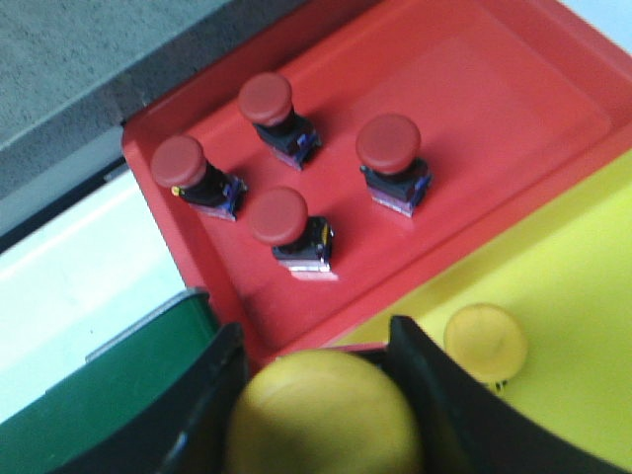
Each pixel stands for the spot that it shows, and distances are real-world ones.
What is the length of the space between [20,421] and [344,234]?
9.15 inches

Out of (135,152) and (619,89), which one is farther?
(135,152)

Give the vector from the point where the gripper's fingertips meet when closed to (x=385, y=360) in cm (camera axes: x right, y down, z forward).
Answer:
(1.4, -0.1, -0.3)

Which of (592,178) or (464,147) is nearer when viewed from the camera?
(592,178)

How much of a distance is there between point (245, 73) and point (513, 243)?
0.816 ft

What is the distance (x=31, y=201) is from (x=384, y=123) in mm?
313

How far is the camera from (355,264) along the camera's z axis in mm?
340

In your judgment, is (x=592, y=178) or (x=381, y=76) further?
(x=381, y=76)

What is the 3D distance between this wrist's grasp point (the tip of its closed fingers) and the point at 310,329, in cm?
21.8

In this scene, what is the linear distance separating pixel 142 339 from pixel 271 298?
0.093 meters

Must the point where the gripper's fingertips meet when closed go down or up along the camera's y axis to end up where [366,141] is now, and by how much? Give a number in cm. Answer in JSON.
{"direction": "up", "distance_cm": 8.1}

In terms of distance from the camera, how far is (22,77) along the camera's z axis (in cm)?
36.6

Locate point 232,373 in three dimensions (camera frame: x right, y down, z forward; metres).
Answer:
(-0.015, 0.028, 0.091)

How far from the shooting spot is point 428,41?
39.0 cm

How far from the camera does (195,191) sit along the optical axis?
34.0 centimetres

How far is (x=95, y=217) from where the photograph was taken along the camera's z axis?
0.424 m

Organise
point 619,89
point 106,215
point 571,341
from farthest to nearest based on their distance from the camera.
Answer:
1. point 106,215
2. point 619,89
3. point 571,341

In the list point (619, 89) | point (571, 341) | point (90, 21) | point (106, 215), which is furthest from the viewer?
point (106, 215)

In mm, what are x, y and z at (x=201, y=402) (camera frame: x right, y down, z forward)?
(-18, 29, 79)

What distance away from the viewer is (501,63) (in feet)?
1.199

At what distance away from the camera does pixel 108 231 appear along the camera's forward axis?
0.415 metres

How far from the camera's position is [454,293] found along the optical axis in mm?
314

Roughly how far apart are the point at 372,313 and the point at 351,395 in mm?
207

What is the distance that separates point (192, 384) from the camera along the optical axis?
85mm

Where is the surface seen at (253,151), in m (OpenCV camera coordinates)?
(-0.049, -0.061, 0.397)

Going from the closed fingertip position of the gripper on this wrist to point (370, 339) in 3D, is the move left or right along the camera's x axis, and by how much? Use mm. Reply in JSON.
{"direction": "right", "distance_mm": 34}

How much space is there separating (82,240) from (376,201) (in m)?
0.254
